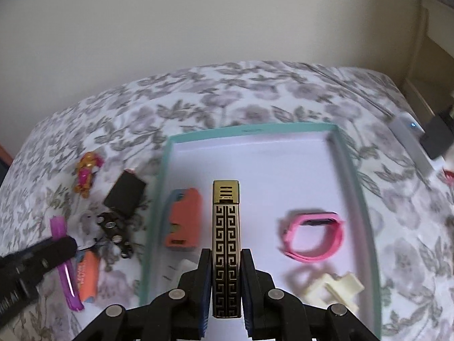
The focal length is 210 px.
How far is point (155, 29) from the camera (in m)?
0.343
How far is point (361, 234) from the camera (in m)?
0.183
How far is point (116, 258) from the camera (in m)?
0.233
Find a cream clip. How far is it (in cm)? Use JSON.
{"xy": [334, 288], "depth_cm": 15.2}
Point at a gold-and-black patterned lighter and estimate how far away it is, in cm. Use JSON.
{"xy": [226, 249], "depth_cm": 11.0}
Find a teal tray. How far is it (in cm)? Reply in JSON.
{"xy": [250, 130], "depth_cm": 25.7}
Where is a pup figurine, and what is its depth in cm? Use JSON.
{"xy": [87, 174], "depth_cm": 28.1}
